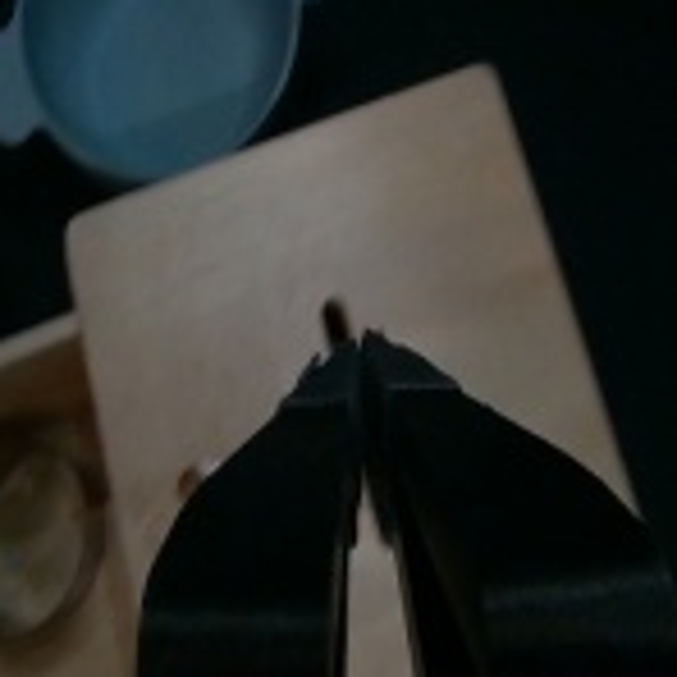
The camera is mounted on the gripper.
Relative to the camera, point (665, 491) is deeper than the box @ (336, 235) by 11.5 cm.
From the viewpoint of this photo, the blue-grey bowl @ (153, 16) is 34.1 cm away.
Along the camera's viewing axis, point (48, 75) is 30.1 cm out.
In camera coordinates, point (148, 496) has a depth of 20.5 cm.
